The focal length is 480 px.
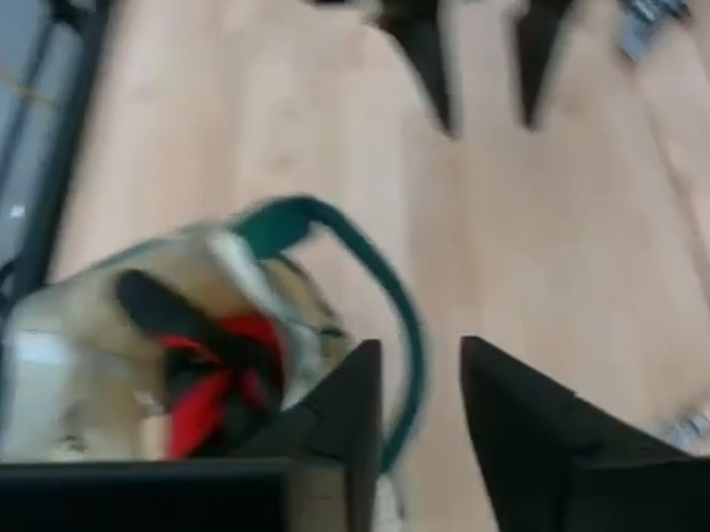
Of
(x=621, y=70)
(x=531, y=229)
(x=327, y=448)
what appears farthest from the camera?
(x=621, y=70)

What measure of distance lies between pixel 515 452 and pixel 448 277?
0.872 feet

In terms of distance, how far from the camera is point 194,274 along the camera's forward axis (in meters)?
0.192

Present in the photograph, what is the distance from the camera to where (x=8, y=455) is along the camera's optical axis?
0.613ft

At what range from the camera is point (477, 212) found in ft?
1.146

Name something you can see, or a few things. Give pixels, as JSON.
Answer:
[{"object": "dark green loop handle", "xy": [373, 257]}]

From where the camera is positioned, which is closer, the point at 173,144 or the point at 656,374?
the point at 656,374

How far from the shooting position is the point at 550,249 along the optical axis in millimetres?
326

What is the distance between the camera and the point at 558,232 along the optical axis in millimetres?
330

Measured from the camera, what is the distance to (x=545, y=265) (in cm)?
32.3

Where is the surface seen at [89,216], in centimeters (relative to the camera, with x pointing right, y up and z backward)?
(-23.2, 4.3, -42.6)

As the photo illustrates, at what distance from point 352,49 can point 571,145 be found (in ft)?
0.699

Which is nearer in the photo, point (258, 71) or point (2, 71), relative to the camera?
point (258, 71)

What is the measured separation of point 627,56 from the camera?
0.372 metres

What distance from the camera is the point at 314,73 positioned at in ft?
1.429

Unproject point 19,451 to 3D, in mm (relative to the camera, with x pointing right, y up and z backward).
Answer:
(-130, -72, -188)

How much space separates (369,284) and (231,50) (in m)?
0.286

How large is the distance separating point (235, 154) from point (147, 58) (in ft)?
0.568
